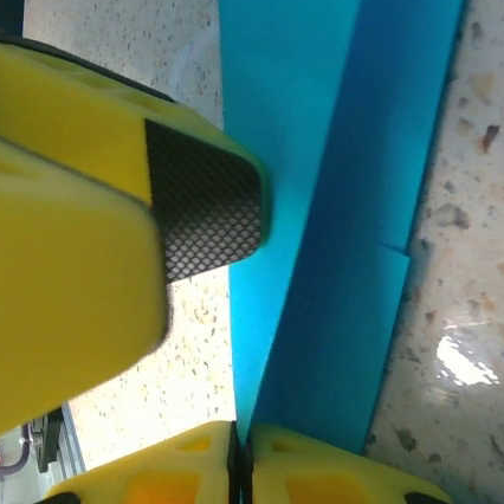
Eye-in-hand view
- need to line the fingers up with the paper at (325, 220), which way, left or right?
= right
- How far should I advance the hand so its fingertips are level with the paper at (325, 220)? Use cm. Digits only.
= 0.6
